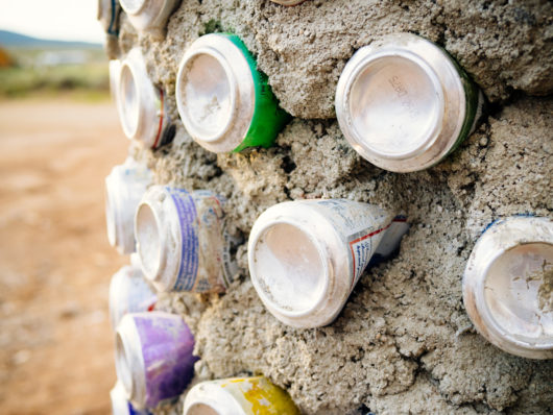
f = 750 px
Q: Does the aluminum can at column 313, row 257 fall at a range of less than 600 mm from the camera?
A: Yes.
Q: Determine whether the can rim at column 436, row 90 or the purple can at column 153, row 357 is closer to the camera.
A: Of the can rim at column 436, row 90 and the purple can at column 153, row 357, the camera is closer to the can rim.
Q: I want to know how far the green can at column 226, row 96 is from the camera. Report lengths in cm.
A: The green can at column 226, row 96 appears at a camera distance of 42.0 cm.
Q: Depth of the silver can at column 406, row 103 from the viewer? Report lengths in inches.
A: The silver can at column 406, row 103 lies at roughly 14.3 in from the camera.
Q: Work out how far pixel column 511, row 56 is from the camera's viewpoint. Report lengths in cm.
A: Pixel column 511, row 56 appears at a camera distance of 34.8 cm.
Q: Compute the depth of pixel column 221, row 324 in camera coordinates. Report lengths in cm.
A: Pixel column 221, row 324 has a depth from the camera of 47.1 cm.
